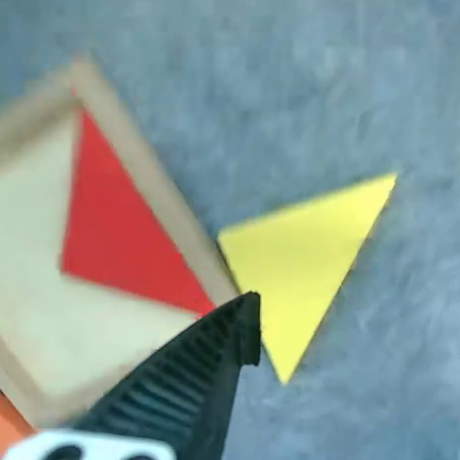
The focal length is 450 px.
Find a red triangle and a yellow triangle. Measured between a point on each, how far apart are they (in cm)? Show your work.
Red triangle: at (117, 247), depth ~ 17.4 cm
Yellow triangle: at (291, 254), depth ~ 16.5 cm
Difference across the image ~ 6.8 cm
Depth difference = 17.4 - 16.5 = 0.9 cm
Distance = sqrt(difference across the image**2 + depth difference**2) = sqrt(6.8**2 + 0.9**2) = 6.9 cm
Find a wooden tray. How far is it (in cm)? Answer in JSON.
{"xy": [54, 336], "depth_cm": 20.0}
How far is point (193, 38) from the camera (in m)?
0.16
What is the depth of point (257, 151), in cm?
16.5
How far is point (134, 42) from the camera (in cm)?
16.2
